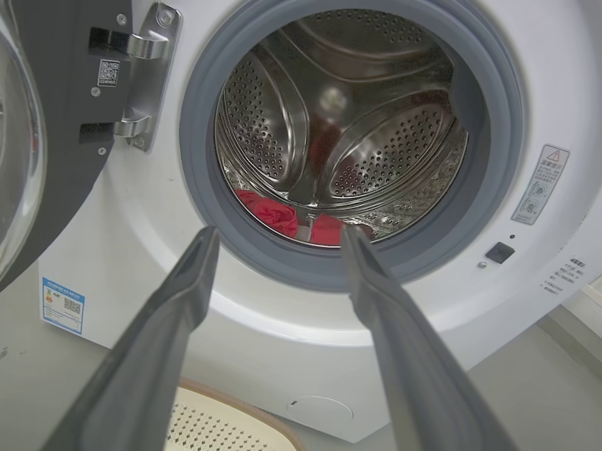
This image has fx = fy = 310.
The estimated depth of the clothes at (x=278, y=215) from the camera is 528 millimetres.
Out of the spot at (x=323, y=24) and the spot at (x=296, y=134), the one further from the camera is the spot at (x=296, y=134).
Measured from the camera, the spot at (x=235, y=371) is 511 millimetres away.
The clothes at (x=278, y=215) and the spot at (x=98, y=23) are 363 millimetres apart.
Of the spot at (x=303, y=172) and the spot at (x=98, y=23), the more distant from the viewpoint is the spot at (x=303, y=172).
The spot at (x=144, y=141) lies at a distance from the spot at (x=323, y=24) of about 416 millimetres.
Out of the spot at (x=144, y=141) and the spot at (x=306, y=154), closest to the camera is the spot at (x=144, y=141).
